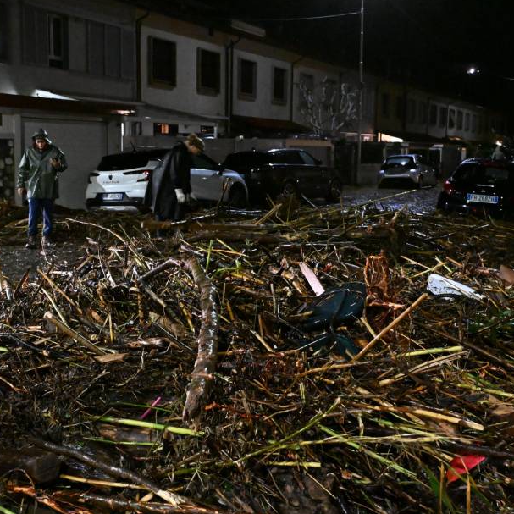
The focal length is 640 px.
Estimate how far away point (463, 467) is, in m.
3.216
